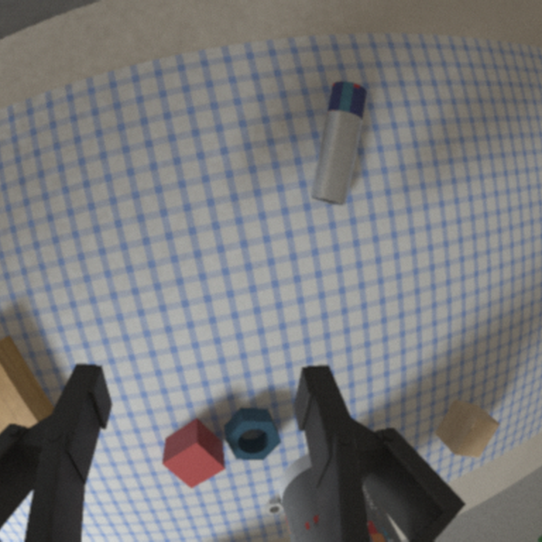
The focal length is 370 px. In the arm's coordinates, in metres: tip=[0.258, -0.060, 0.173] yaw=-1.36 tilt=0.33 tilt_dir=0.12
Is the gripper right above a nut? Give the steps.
Nut: at (256, 443)
Where the gripper would land: (202, 319)
Offset right in the picture ≈ 0.036 m
Offset up in the picture ≈ -0.089 m
Picture right, in the arm's axes = (cos(yaw), sin(yaw)) = (cos(-1.36), sin(-1.36)) = (0.209, -0.978)
Picture up, in the arm's axes = (-sin(yaw), cos(yaw)) = (0.978, 0.209)
Move = offset right × picture right + offset up × picture up = 0.036 × (0.209, -0.978) + (-0.089) × (0.978, 0.209) = (-0.080, -0.054) m
New position = tip + move = (0.258, -0.060) + (-0.080, -0.054) = (0.178, -0.114) m
Distance to move = √((-0.080)² + (-0.054)²) = 0.097 m
Lined up (within 0.02 m)? 0.097 ≥ 0.02, so no
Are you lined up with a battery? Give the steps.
Battery: at (339, 143)
Where the gripper would land: (202, 319)
Offset right in the picture ≈ 0.074 m
Offset up in the picture ≈ 0.104 m
Picture right, in the arm's axes = (cos(yaw), sin(yaw)) = (cos(-1.36), sin(-1.36)) = (0.209, -0.978)
Picture up, in the arm's axes = (-sin(yaw), cos(yaw)) = (0.978, 0.209)
Move = offset right × picture right + offset up × picture up = 0.074 × (0.209, -0.978) + 0.104 × (0.978, 0.209) = (0.117, -0.051) m
New position = tip + move = (0.258, -0.060) + (0.117, -0.051) = (0.375, -0.111) m
Distance to move = √(0.117² + (-0.051)²) = 0.128 m
Lined up (within 0.02 m)? 0.128 ≥ 0.02, so no
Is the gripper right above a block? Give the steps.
Block: at (194, 453)
Where the gripper would land: (202, 319)
Offset right in the picture ≈ -0.006 m
Offset up in the picture ≈ -0.079 m
Picture right, in the arm's axes = (cos(yaw), sin(yaw)) = (cos(-1.36), sin(-1.36)) = (0.209, -0.978)
Picture up, in the arm's axes = (-sin(yaw), cos(yaw)) = (0.978, 0.209)
Move = offset right × picture right + offset up × picture up = -0.006 × (0.209, -0.978) + (-0.079) × (0.978, 0.209) = (-0.079, -0.011) m
New position = tip + move = (0.258, -0.060) + (-0.079, -0.011) = (0.179, -0.071) m
Distance to move = √((-0.079)² + (-0.011)²) = 0.080 m
Lined up (within 0.02 m)? 0.080 ≥ 0.02, so no
